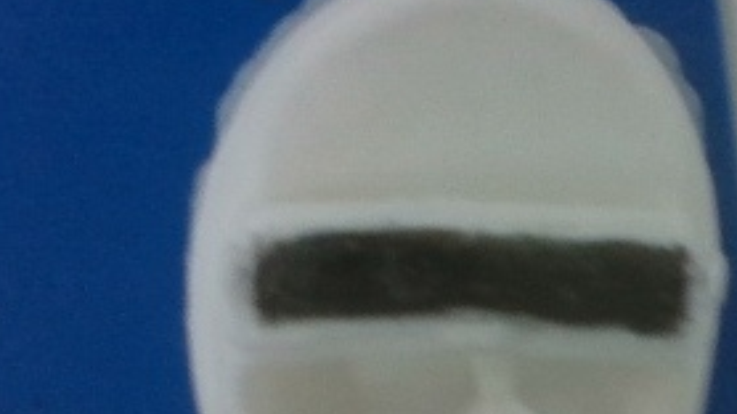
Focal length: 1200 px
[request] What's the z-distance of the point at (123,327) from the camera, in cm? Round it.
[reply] Estimated at 15 cm.
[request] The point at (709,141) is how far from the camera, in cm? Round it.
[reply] About 14 cm from the camera.
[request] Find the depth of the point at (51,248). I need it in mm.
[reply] The point at (51,248) sits about 148 mm away.
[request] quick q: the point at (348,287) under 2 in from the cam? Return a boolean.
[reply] False
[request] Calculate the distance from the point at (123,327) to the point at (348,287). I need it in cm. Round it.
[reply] I'd say 5 cm.
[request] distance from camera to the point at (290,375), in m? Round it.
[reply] Estimated at 0.11 m.
